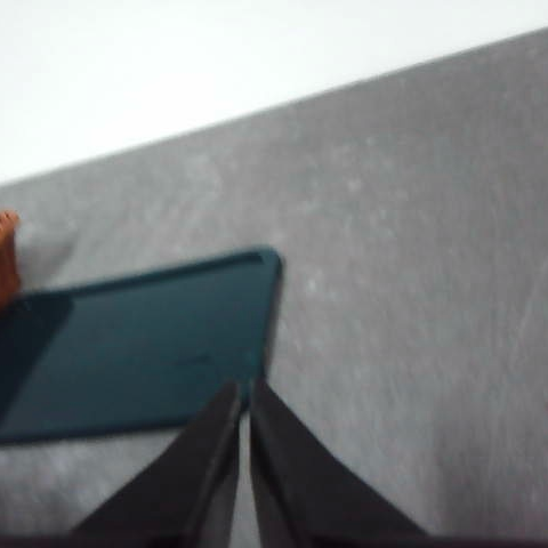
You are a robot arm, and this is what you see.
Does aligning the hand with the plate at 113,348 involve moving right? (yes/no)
No.
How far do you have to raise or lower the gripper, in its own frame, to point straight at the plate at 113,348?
Down by 113 mm.
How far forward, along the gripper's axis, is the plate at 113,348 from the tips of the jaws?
221 mm.
